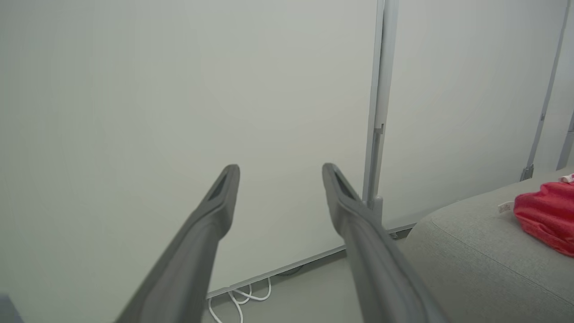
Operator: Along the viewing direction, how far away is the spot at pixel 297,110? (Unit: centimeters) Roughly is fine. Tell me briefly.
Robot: The camera is separated from the spot at pixel 297,110 by 59 centimeters.
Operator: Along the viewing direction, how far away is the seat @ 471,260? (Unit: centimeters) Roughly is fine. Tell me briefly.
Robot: The camera is separated from the seat @ 471,260 by 39 centimeters.
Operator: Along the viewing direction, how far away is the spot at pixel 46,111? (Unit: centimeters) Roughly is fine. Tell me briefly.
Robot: The camera is separated from the spot at pixel 46,111 by 39 centimeters.
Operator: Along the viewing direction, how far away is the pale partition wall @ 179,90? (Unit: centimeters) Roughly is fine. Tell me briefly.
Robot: The camera is separated from the pale partition wall @ 179,90 by 47 centimeters.
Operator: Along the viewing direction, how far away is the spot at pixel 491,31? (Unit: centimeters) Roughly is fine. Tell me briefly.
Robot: The camera is separated from the spot at pixel 491,31 by 81 centimeters.
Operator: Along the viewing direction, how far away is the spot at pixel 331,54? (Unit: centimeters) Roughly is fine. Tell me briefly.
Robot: The camera is separated from the spot at pixel 331,54 by 59 centimeters.
